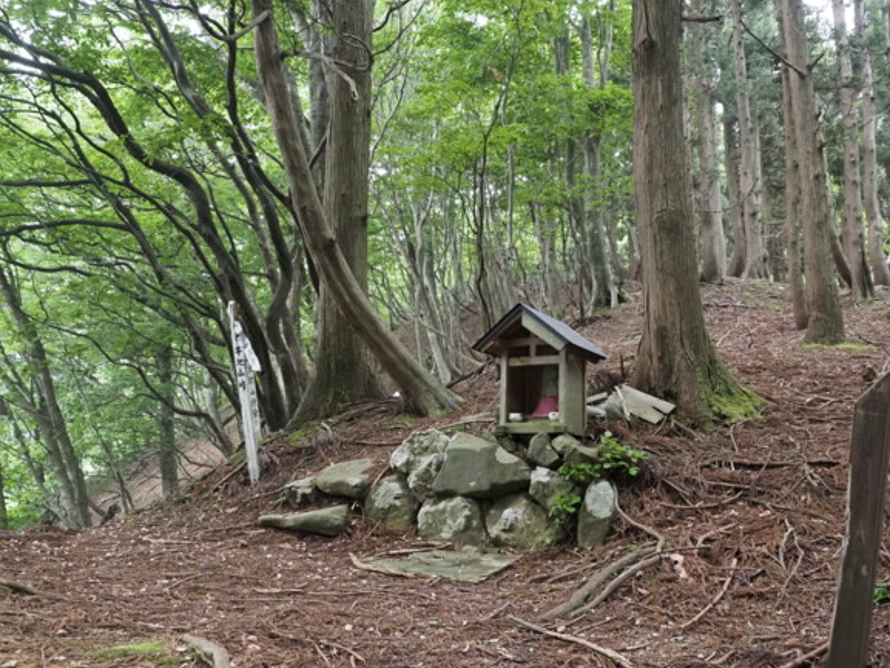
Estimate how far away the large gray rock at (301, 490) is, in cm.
617.6
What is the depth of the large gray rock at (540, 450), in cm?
534.0
